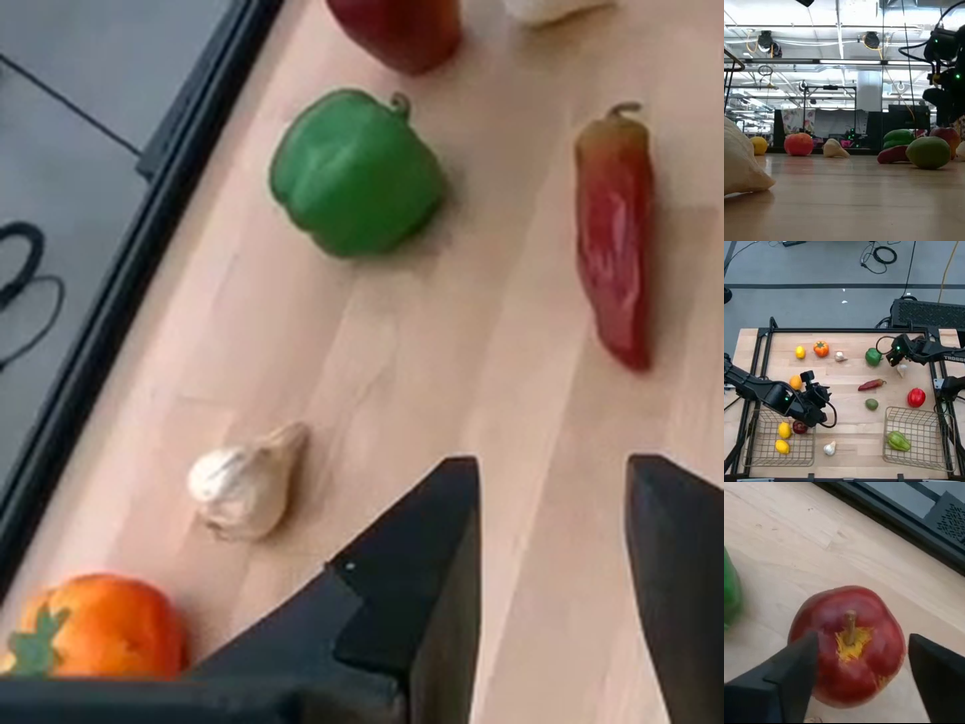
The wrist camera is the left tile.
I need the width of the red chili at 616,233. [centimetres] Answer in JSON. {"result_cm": 3}
